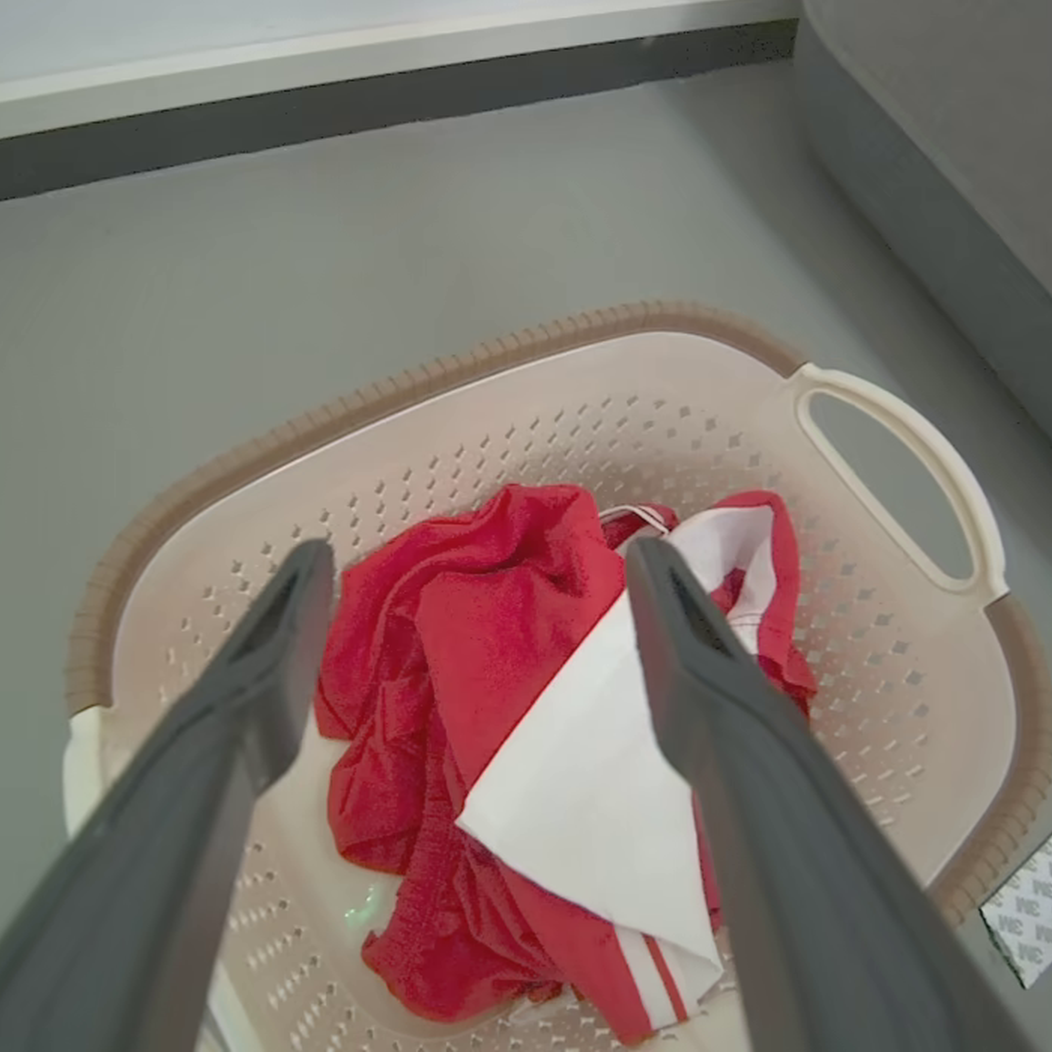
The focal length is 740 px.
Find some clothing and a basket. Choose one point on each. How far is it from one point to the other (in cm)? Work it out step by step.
Clothing: at (480, 606), depth ≈ 29.1 cm
Basket: at (640, 400), depth ≈ 30.7 cm
Gap in the image plane ≈ 10.7 cm
Depth gap = 30.7 - 29.1 = 1.6 cm
Straight-line distance = √(gap in the image plane² + depth gap²) = √(10.7² + 1.6²) = 10.8 cm
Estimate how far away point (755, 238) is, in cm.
52.3
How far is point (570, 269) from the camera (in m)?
0.474
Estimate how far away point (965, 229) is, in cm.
43.2
